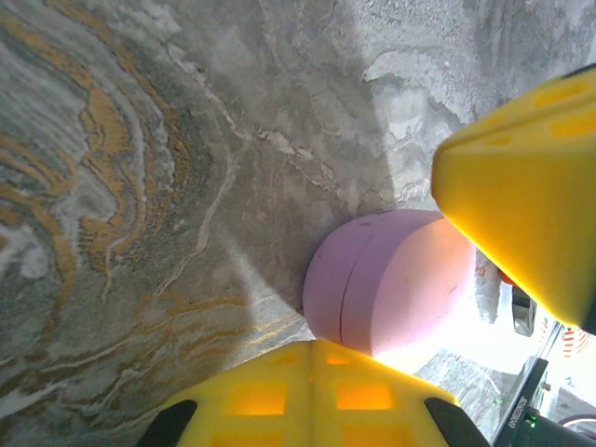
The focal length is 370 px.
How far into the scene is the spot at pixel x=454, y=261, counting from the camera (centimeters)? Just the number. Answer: 9.7
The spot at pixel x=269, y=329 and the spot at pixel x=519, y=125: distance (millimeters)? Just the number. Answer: 72
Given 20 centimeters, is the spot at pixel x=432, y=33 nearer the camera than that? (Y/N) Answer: Y
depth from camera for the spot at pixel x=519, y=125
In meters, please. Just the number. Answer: 0.075
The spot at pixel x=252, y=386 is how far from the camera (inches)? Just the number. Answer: 2.8
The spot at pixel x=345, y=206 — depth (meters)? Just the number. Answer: 0.103
